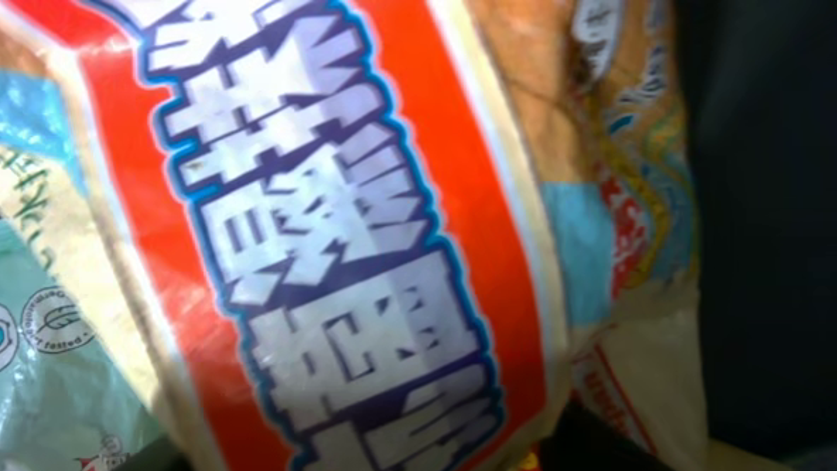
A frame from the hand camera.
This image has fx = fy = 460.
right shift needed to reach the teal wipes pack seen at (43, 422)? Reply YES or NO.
NO

